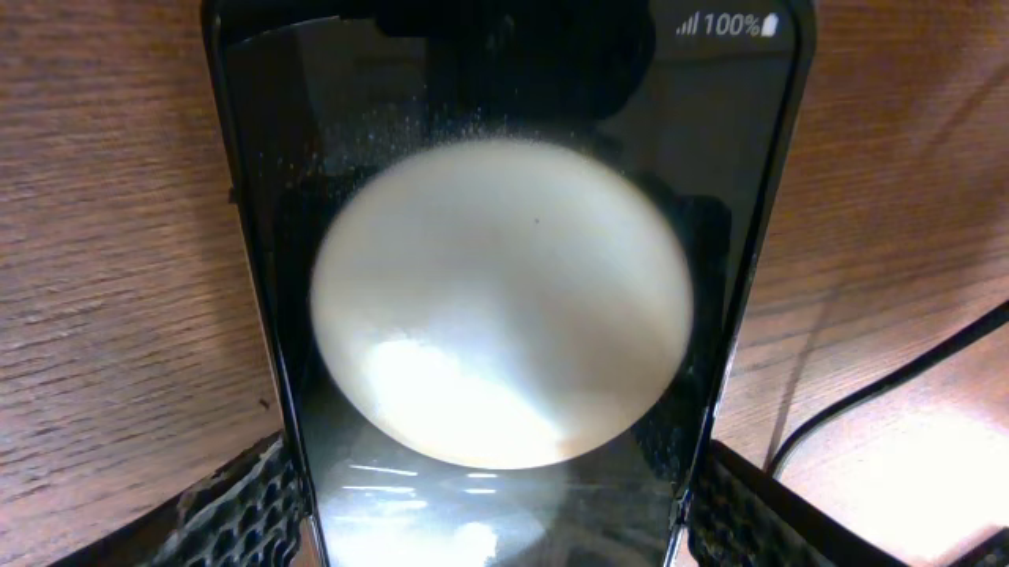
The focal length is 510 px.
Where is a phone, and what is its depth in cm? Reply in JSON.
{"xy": [653, 84], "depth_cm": 6.8}
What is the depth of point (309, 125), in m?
0.07
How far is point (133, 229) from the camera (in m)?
0.07
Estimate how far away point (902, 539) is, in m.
0.33
